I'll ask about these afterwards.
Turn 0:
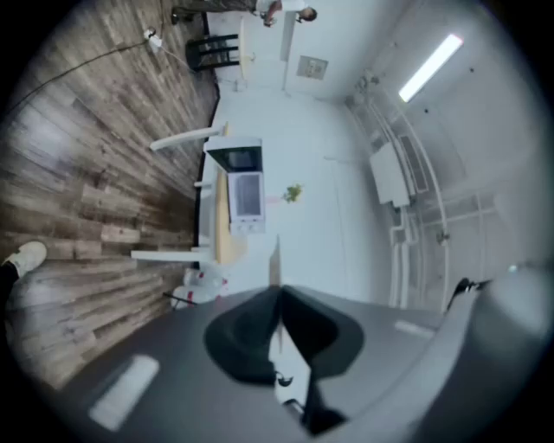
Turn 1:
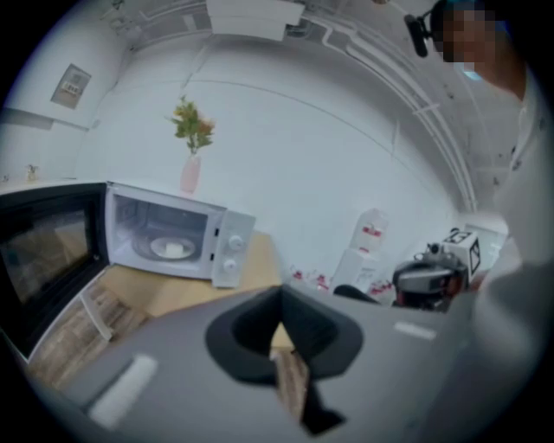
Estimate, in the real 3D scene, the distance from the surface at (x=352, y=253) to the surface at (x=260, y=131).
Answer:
1.51 meters
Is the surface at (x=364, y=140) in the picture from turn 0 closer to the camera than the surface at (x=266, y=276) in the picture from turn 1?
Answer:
no
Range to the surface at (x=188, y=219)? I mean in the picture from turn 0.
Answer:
1.42 meters
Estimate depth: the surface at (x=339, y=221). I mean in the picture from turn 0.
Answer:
1.89 meters
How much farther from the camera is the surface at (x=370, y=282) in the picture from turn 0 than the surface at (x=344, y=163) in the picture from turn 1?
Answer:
0.59 meters
